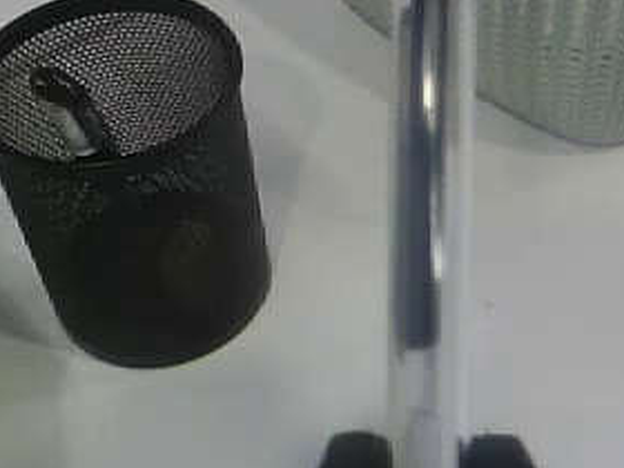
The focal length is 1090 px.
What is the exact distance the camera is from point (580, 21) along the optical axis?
383mm

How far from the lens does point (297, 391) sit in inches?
15.00

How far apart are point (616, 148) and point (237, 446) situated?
0.653 ft

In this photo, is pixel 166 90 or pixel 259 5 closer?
pixel 166 90

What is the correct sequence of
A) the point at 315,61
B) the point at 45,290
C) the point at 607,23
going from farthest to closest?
the point at 315,61 > the point at 45,290 > the point at 607,23

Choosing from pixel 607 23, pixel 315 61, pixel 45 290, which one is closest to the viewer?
pixel 607 23

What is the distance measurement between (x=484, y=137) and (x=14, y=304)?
19.7 centimetres

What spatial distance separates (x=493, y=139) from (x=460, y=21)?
34.2 cm

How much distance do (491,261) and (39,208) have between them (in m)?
0.167

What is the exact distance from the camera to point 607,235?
1.363 ft

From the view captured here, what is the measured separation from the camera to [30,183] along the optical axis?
330 millimetres

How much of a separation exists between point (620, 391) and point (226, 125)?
0.530 ft

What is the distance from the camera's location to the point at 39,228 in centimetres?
35.1

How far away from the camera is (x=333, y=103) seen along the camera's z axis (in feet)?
1.553

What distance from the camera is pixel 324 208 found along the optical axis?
0.434 metres

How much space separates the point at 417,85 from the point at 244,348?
0.286 metres

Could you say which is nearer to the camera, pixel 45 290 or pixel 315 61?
pixel 45 290

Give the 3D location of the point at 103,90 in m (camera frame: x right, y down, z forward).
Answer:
(-0.071, -0.050, 0.385)

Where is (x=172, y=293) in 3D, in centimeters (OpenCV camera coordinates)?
(-4.6, 2.0, 36.8)

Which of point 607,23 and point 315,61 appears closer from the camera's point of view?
point 607,23

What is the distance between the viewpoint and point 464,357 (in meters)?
0.381

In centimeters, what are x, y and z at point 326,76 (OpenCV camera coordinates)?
(0.7, -7.0, 48.5)

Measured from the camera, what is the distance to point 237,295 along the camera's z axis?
0.387m
